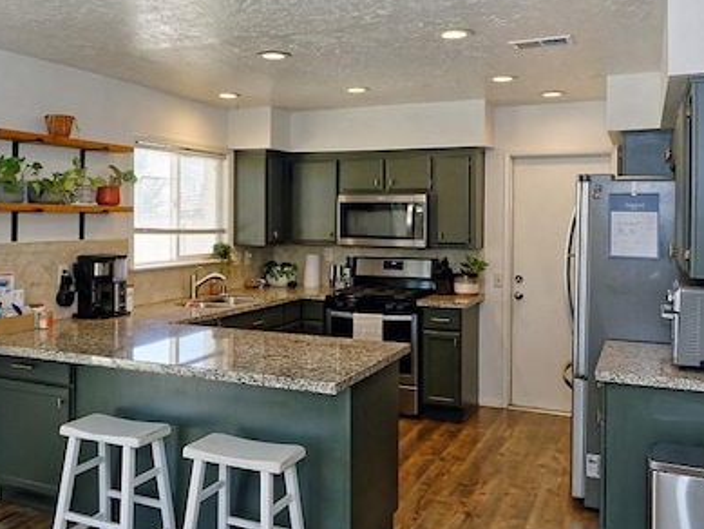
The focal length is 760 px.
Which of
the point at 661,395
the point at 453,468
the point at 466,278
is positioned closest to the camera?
the point at 661,395

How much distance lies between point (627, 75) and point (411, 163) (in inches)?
70.6

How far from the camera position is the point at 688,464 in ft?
8.58

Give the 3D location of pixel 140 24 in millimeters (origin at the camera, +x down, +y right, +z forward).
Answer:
(-1089, -963, 3414)

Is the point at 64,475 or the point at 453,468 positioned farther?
the point at 453,468

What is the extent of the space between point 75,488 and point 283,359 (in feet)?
4.29

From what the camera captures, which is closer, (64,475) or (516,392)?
(64,475)

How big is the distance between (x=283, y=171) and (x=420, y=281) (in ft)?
4.81

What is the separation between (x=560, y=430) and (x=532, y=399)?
1.82 feet

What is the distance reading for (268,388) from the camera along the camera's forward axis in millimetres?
3094

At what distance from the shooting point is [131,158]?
16.0 feet

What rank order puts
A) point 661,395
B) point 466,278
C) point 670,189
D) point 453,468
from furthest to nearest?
point 466,278
point 453,468
point 670,189
point 661,395

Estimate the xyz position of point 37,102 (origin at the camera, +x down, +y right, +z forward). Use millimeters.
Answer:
(-898, -1744, 4108)

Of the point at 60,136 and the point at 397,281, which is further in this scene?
the point at 397,281

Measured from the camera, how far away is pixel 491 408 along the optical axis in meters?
6.10

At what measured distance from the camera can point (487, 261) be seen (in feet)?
20.0

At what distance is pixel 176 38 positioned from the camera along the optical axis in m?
3.70

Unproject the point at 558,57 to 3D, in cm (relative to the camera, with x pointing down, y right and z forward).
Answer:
(-112, 111, 423)

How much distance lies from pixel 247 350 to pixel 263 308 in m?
1.96

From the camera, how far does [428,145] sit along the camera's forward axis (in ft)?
19.4

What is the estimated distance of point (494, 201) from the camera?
6064 mm

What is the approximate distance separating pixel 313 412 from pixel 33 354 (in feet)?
4.55

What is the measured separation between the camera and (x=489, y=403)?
614 cm
